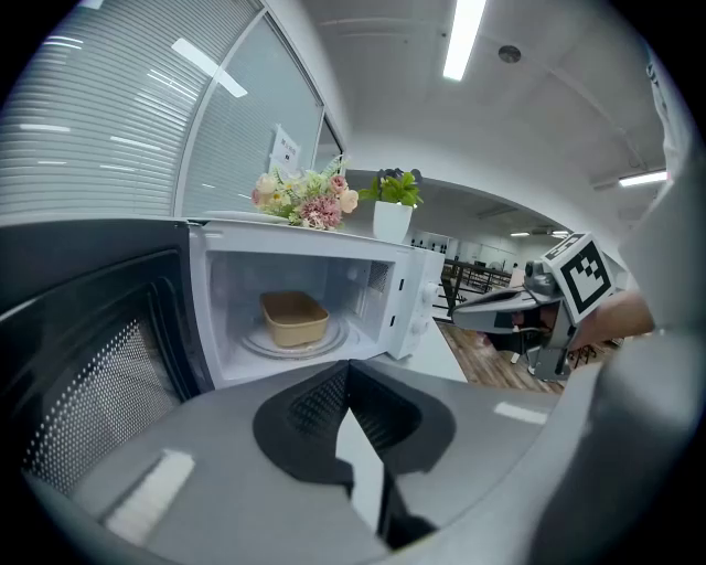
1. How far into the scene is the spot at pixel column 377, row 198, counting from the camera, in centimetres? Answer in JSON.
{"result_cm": 29.2}
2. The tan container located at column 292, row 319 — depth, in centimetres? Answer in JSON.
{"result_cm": 35.5}
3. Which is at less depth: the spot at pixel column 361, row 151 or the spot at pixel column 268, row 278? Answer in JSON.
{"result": "spot at pixel column 268, row 278"}
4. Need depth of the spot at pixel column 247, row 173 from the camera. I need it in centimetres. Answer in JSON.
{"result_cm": 73.6}
